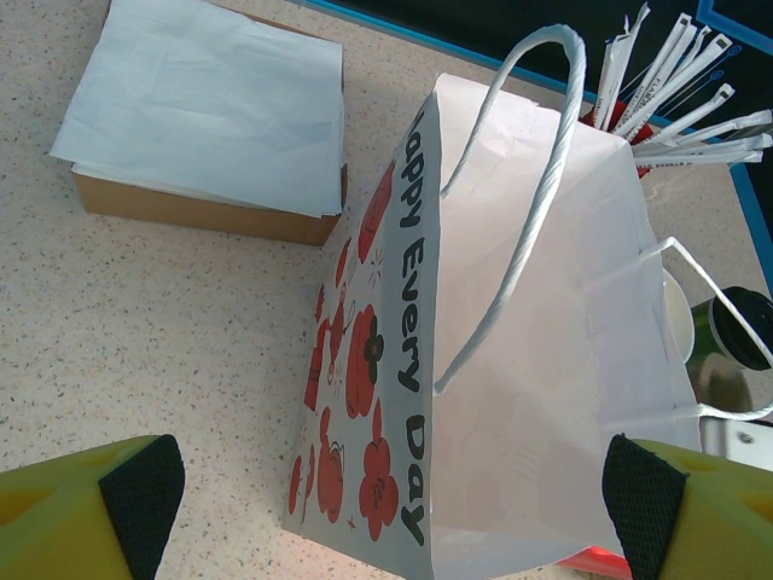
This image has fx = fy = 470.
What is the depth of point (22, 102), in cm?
40.0
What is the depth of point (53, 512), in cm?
6.2
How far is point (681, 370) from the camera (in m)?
0.207
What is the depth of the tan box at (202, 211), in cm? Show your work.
Real size ~ 20.0 cm
Edge pixels: (79, 192), (329, 232)
Size in pixels = sqrt((329 - 79)**2 + (232 - 192)**2) = 253 px
Distance from the camera = focal length * real size / size in pixels = 470 * 20.0 / 253 = 37.2 cm
